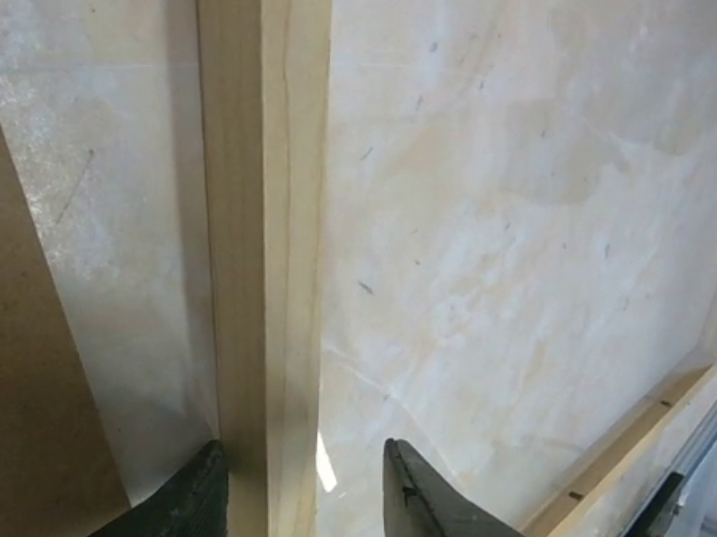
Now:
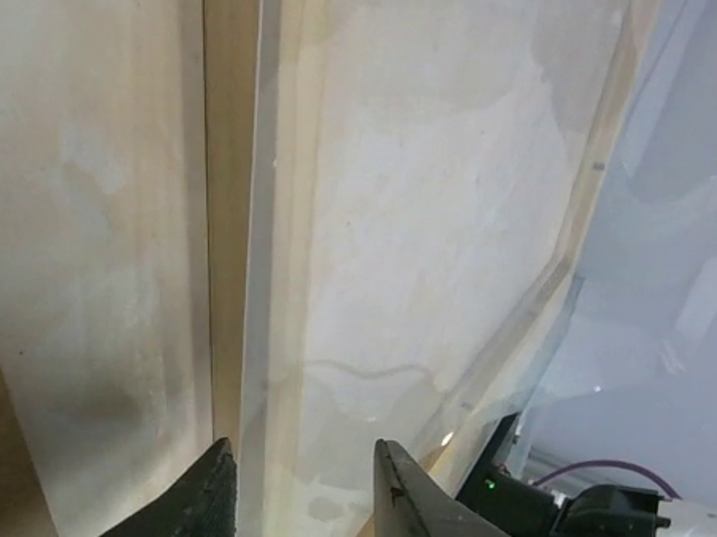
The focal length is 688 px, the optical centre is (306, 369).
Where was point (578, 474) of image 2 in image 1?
out of view
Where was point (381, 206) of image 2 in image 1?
[487, 283]
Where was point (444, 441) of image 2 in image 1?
[578, 505]
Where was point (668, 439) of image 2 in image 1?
out of view
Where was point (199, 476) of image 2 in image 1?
on the gripper
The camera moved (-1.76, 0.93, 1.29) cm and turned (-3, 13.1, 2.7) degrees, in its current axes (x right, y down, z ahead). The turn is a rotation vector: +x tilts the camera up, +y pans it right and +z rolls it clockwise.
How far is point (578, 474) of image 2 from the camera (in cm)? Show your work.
In image 1: out of view, so can't triangulate
Depth by eye ≈ 91.1 cm
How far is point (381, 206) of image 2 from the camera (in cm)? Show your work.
In image 1: (487, 283)
Lens distortion: small
With the camera's turn undone = (487, 283) rotated by (3, -13.1, -2.7) degrees = (322, 245)
Disparity in x = 322 - 381 = -59 px
Pixels from centre = 322 - 306 = 16 px
Depth = (focal length · move right - pixels from centre · move ahead) / disparity = (688 · (-1.76) - 16 · 1.29) / (-59) = (-1210.88 - 20.64) / (-59) = -1231.52 / (-59) = 20.9 cm
